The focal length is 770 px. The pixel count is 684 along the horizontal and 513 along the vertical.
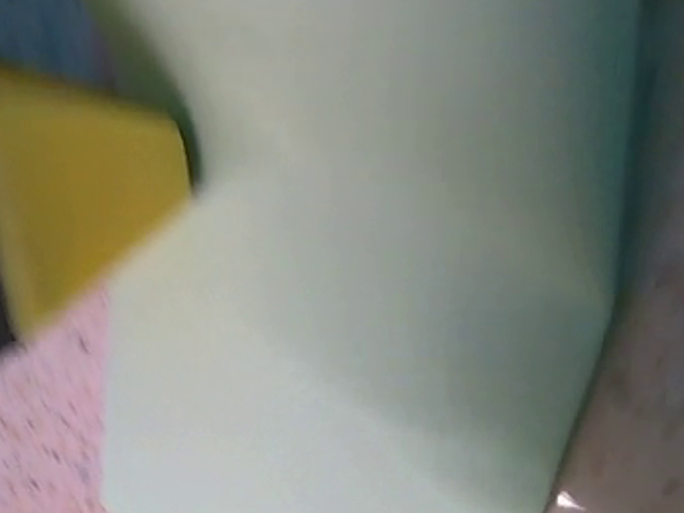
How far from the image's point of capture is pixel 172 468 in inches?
6.14

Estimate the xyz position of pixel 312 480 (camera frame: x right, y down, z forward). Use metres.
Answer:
(-0.005, 0.038, 0.130)

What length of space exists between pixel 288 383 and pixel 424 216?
4.0 cm

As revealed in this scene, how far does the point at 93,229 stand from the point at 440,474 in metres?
0.063

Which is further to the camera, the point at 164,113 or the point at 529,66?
the point at 164,113

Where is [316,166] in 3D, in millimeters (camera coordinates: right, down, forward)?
(-4, -13, 116)

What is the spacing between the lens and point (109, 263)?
0.380 ft

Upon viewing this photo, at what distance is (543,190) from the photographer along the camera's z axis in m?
0.096

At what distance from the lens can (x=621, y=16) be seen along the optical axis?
87 millimetres

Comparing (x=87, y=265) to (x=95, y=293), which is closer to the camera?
(x=87, y=265)

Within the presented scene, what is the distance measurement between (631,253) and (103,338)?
0.367 feet

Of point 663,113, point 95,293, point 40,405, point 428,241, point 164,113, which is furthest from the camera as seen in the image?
point 40,405

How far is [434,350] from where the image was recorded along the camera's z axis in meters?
0.109

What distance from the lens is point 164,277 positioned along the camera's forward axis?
144 millimetres

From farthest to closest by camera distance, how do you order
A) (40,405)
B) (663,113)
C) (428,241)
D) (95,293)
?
1. (40,405)
2. (95,293)
3. (428,241)
4. (663,113)

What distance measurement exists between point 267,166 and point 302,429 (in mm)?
44

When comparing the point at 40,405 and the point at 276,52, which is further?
the point at 40,405

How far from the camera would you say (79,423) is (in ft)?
0.580

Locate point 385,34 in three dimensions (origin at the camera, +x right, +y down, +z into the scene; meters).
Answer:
(0.005, -0.028, 0.105)

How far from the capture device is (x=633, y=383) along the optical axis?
0.305 ft

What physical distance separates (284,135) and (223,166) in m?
0.015

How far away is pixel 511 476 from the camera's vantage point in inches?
4.15
